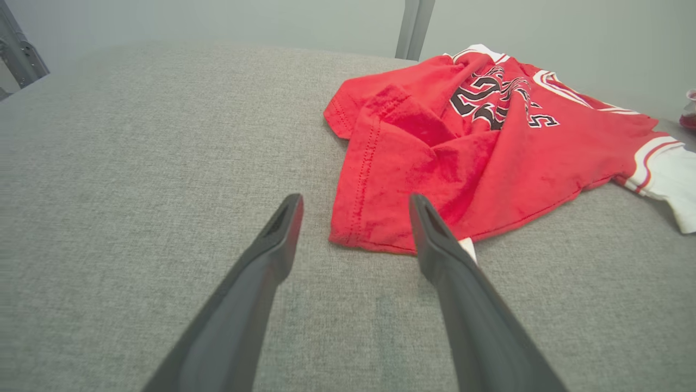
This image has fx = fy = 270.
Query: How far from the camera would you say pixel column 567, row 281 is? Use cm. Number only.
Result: 16.1
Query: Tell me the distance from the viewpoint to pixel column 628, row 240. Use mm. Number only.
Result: 186
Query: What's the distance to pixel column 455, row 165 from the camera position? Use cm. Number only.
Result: 18.2
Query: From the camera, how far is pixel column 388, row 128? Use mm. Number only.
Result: 186
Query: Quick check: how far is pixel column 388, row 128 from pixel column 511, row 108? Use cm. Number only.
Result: 14.0
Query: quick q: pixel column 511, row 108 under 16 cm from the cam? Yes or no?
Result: no
